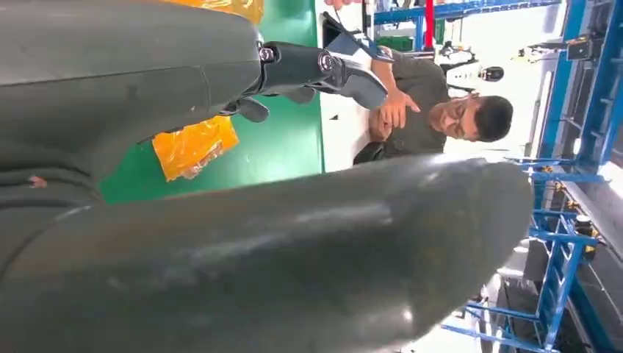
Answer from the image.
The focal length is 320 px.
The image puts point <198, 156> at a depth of 36 centimetres.
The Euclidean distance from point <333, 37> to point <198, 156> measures 60 centimetres.
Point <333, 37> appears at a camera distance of 81 centimetres.
